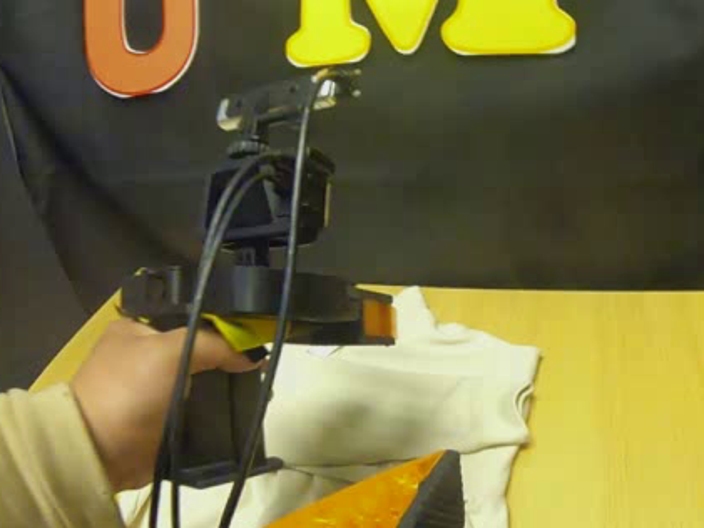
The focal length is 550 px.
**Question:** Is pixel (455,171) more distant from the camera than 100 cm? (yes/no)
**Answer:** no

